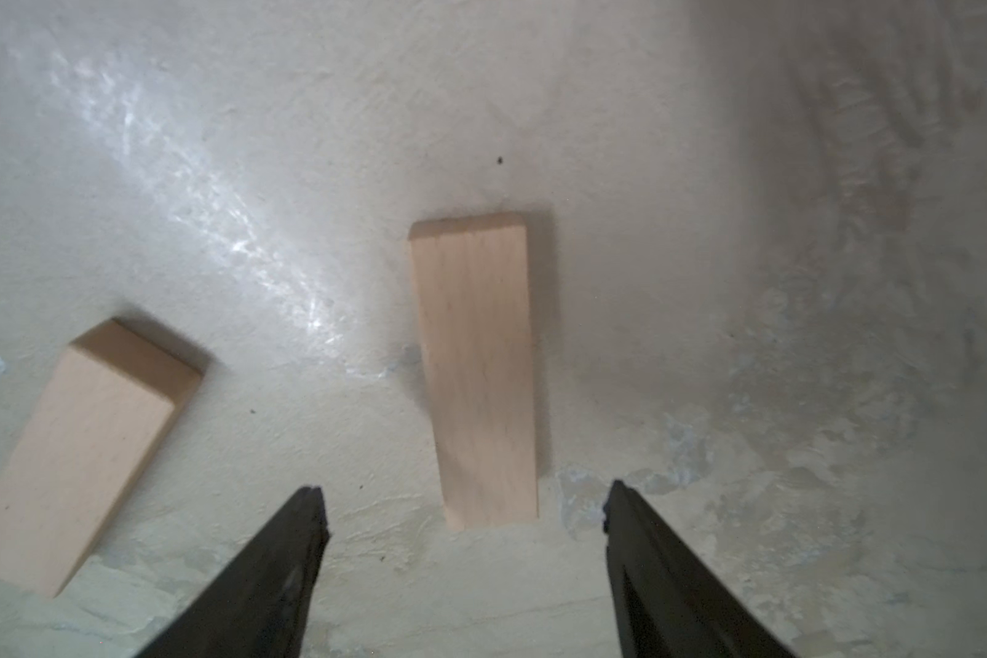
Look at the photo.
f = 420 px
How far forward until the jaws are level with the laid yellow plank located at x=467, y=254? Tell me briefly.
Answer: About 3.2 cm.
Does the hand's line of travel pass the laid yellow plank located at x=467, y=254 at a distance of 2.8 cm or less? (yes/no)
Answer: No
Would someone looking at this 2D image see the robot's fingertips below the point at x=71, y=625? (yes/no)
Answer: No.
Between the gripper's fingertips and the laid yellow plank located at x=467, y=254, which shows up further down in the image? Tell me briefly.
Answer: In the image, the gripper's fingertips appear further down.
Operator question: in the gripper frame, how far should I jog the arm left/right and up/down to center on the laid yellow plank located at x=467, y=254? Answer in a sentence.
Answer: It's 0.1 cm to the left and 4.9 cm up in the gripper's frame.
